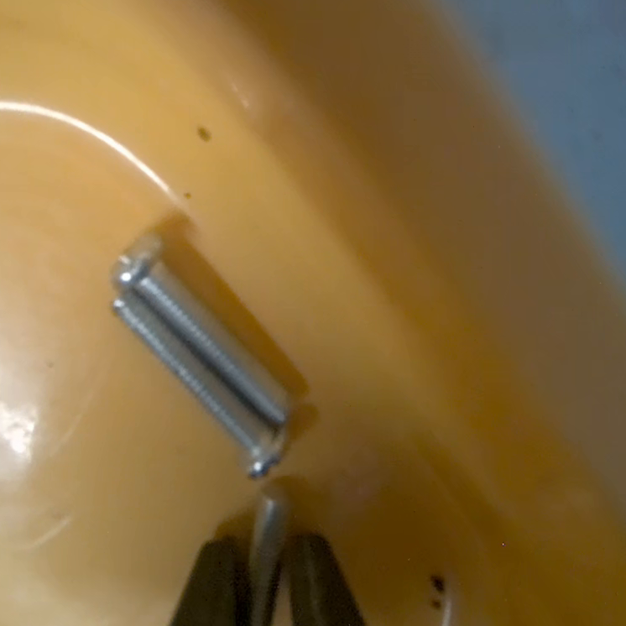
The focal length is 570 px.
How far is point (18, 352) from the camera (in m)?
0.084
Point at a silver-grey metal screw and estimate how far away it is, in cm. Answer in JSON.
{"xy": [262, 437], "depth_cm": 8.8}
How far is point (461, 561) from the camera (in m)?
0.097
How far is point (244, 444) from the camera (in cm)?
8.8
